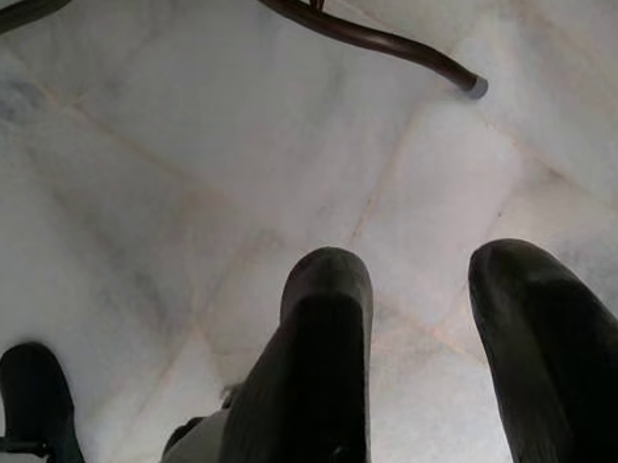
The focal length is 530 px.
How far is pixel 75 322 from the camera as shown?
26.10 inches

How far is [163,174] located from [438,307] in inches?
14.82

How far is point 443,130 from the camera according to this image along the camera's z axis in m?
0.66

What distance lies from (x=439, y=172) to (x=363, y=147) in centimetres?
10.0

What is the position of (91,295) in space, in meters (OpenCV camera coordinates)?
(-0.262, 0.078, 0.664)

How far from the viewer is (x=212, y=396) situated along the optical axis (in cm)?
65.0

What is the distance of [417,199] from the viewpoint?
0.66 meters

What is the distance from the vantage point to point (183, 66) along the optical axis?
0.68 metres

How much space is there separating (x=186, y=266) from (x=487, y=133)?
40.9 centimetres

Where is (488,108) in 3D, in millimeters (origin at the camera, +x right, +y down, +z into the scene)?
(228, -155, 658)

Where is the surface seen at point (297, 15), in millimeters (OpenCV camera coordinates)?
(-10, -206, 512)

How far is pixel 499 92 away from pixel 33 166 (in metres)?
0.58

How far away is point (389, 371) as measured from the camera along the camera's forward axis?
0.64m

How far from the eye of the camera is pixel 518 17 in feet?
2.18

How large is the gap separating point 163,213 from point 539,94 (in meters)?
0.49

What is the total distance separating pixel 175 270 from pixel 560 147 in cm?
50.6

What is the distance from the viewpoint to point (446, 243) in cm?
65.0

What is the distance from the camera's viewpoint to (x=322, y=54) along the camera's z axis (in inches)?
26.43
